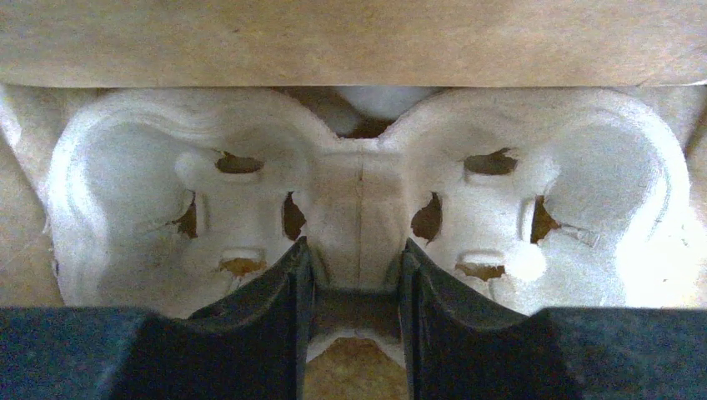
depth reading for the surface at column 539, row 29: 99mm.
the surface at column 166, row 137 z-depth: 128mm.
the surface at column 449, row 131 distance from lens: 123mm.
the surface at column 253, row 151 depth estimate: 134mm.
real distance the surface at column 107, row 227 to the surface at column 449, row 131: 128mm.
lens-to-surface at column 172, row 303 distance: 146mm.
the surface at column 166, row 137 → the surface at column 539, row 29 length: 125mm.
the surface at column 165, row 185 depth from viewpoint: 141mm.
